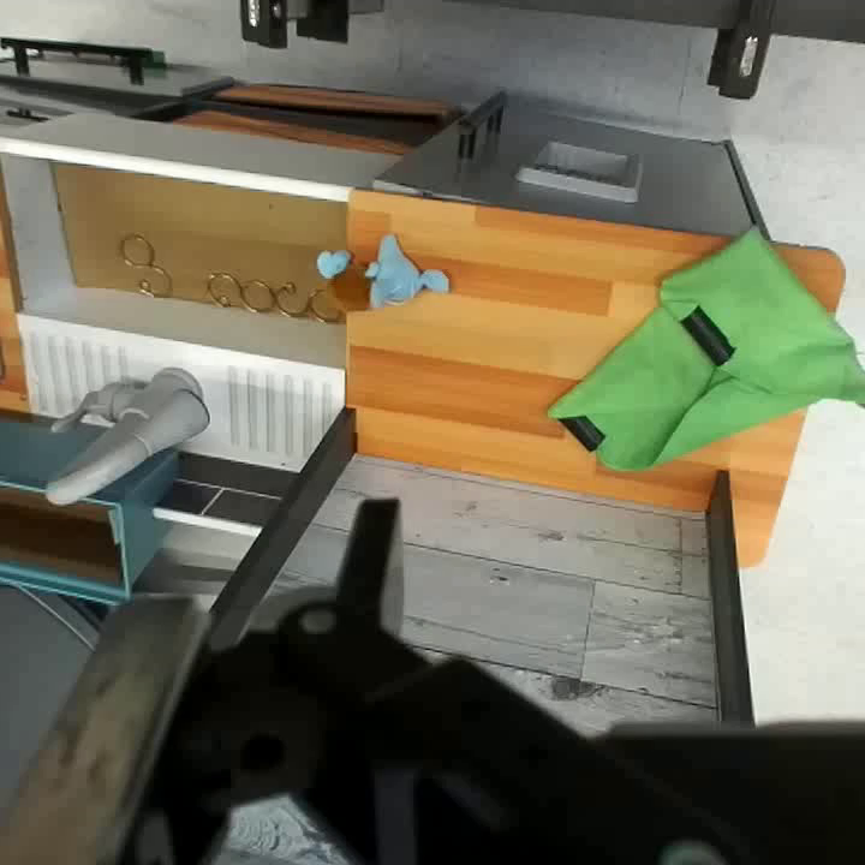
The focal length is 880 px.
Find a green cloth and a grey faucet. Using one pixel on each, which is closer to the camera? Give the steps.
Green cloth: at (668, 404), depth ≈ 72.3 cm
Grey faucet: at (160, 416), depth ≈ 80.5 cm
Depths: 72.3 < 80.5
Answer: green cloth
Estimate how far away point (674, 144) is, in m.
1.10
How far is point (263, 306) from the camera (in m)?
0.89
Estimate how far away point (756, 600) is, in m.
1.49
